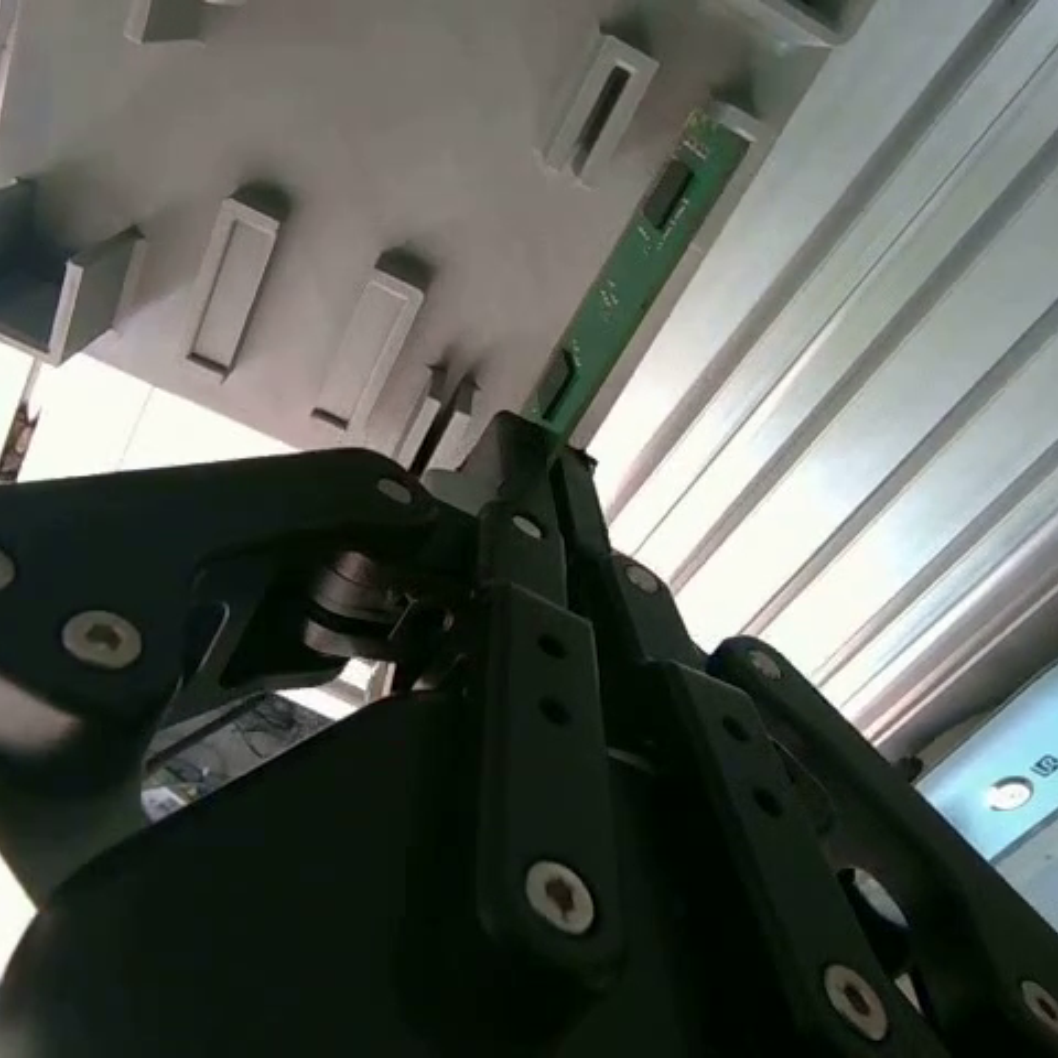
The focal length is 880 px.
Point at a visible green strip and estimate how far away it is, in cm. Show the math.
Pixel: (693, 177)
Opposite edges: (549, 425), (724, 124)
Size in the image = sqrt((724 - 549)**2 + (425 - 124)**2) = 348 px
Actual size ~ 6.3 cm
Depth = focal length * actual size / size in the image = 880 * 6.3 / 348 = 15.9 cm
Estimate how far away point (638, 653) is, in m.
0.112
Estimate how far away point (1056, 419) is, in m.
0.295
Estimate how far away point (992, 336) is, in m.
0.282
